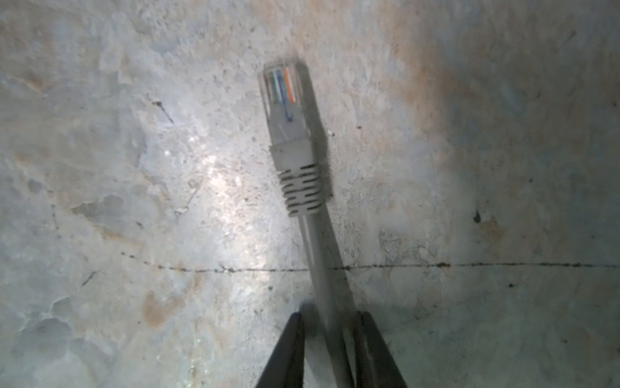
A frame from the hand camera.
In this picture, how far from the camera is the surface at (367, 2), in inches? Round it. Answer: approximately 3 inches
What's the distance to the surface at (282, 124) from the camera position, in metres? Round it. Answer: approximately 0.08 metres
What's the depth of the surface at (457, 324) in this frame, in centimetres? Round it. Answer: approximately 9 centimetres
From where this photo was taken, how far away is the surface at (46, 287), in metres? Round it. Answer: approximately 0.11 metres
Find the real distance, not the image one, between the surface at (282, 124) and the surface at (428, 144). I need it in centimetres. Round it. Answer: approximately 5 centimetres
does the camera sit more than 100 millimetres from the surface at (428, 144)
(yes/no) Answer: no
